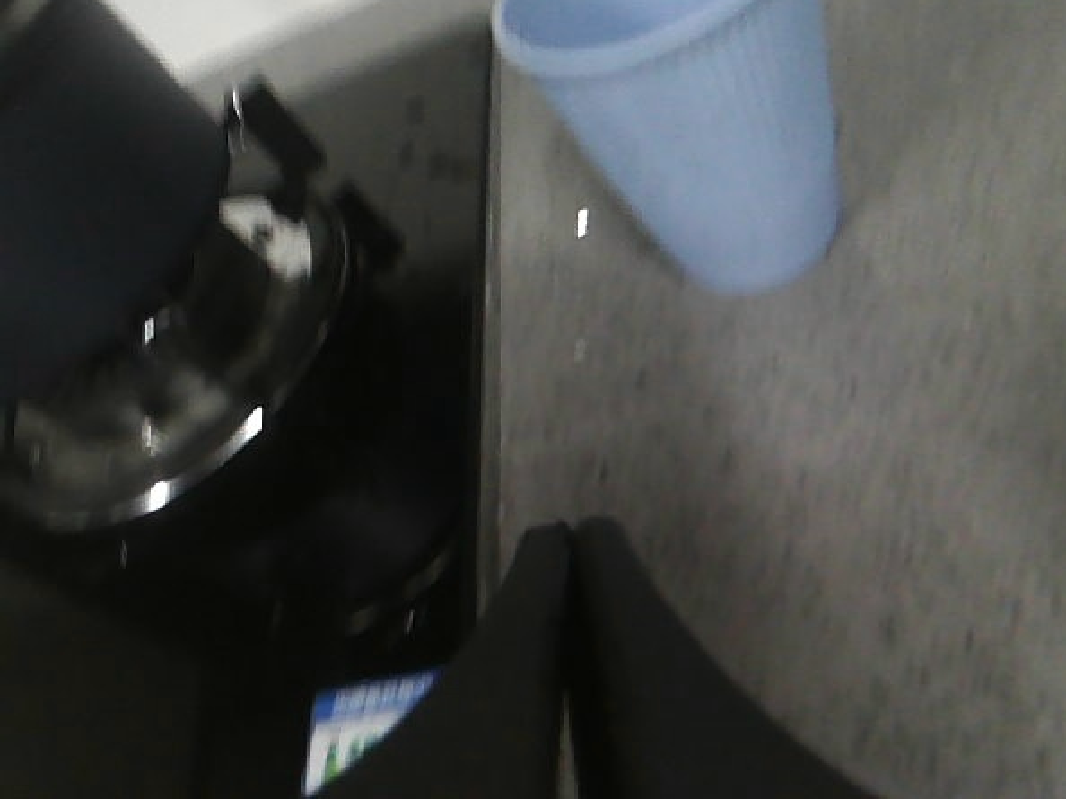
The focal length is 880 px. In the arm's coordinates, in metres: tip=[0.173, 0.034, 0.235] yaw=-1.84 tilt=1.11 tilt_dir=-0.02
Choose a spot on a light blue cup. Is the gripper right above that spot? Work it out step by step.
Light blue cup: pixel (675, 49)
Where the gripper would land: (813, 777)
Gap right in the image ≈ 0.021 m, ignoring height (the point only appears left of the landing spot because of the viewpoint)
Gap up in the image ≈ 0.125 m
Image right, in the arm's axes = (cos(yaw), sin(yaw)) = (cos(-1.84), sin(-1.84)) = (-0.266, -0.964)
Image up, in the arm's axes = (-sin(yaw), cos(yaw)) = (0.964, -0.266)
Move = gap right · image right + gap up · image up = 0.021 · (-0.266, -0.964) + 0.125 · (0.964, -0.266) = (0.115, -0.053) m
New position = tip + move = (0.173, 0.034) + (0.115, -0.053) = (0.288, -0.019) m
Distance to move = √(0.115² + (-0.053)²) = 0.127 m
Lined up (within 0.02 m)? 0.127 ≥ 0.02, so no
